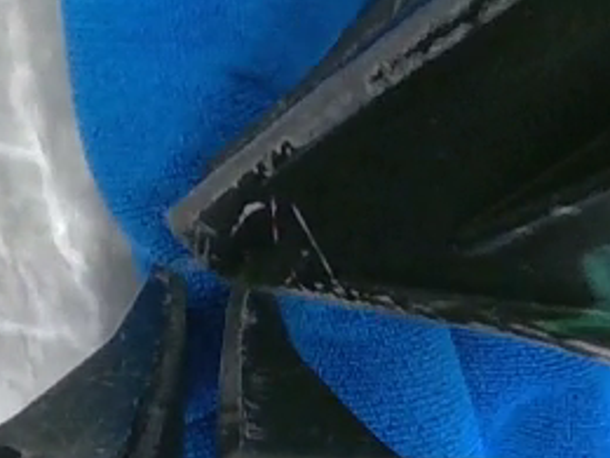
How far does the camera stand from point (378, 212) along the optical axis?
103mm

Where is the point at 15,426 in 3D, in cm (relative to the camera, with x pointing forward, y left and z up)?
(8.5, 2.7, -1.8)

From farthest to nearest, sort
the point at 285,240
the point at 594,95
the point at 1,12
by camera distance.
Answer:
the point at 1,12, the point at 285,240, the point at 594,95

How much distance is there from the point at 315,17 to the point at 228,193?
0.033 metres

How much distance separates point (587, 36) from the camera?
0.083 metres

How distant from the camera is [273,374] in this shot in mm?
99

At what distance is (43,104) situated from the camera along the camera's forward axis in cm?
15.8

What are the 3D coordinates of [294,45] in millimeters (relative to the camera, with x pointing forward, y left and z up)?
(127, 2, 25)

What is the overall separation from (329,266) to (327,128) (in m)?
0.019

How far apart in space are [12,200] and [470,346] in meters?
0.082

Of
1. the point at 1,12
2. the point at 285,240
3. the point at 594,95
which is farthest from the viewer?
the point at 1,12

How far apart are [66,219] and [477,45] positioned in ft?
0.321

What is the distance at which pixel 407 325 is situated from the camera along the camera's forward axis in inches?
5.80

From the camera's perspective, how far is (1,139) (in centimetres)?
15.7

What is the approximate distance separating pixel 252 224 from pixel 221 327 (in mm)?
23

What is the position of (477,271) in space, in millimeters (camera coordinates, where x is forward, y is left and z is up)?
(104, -19, -5)

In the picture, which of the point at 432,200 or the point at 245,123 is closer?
the point at 432,200

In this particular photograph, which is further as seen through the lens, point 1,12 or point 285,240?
point 1,12

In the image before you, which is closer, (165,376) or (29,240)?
(165,376)

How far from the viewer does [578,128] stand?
0.089 meters

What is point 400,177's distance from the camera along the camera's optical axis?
0.100 meters

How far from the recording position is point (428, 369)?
0.495 feet

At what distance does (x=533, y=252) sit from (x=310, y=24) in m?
0.047
